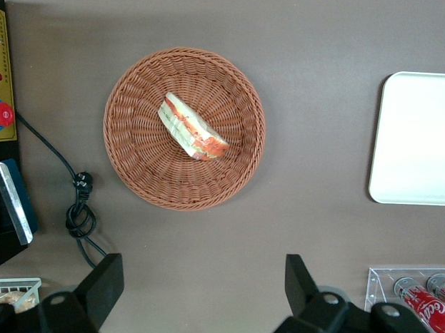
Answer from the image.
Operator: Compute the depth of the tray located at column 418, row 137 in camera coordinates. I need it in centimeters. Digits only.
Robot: 55.5
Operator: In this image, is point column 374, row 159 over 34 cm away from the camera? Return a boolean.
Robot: true
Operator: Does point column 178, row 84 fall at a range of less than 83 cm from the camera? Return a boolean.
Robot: true
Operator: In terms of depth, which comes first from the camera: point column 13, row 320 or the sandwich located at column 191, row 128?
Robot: point column 13, row 320
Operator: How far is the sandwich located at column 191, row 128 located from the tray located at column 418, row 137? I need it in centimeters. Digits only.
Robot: 46.1
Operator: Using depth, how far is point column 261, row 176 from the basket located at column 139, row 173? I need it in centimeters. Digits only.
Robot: 24.3
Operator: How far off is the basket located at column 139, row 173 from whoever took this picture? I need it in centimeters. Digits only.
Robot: 53.7
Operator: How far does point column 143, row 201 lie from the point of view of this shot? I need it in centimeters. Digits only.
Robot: 57.8
